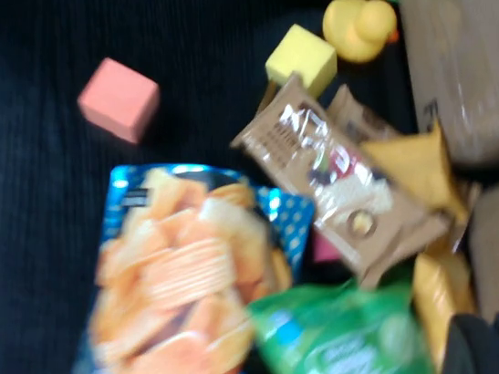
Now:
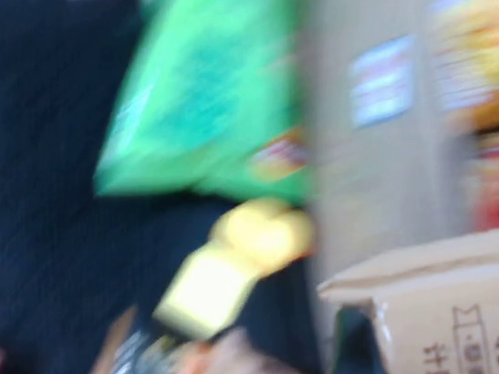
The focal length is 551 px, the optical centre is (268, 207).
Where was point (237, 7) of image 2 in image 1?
out of view
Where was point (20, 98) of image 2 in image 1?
out of view
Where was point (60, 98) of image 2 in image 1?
out of view
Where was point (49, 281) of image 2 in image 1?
[181, 47]
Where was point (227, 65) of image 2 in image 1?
out of view
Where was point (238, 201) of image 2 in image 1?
out of view
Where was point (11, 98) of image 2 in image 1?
out of view
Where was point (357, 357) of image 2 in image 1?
on the gripper
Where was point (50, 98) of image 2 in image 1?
out of view
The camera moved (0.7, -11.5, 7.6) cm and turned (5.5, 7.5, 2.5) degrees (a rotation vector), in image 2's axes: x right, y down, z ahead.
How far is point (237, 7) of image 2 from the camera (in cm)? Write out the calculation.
In image 1: out of view, so can't triangulate
Estimated depth: about 32.0 cm
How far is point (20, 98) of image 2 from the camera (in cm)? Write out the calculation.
In image 1: out of view, so can't triangulate
Estimated depth: about 33.9 cm
